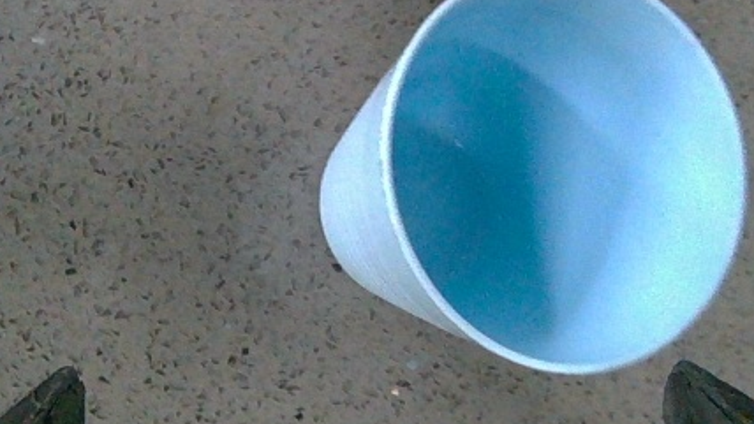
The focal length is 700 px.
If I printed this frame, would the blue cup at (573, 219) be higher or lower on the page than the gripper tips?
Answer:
Higher.
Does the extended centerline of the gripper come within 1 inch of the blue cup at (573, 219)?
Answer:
no
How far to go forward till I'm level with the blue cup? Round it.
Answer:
Roughly 3 inches.
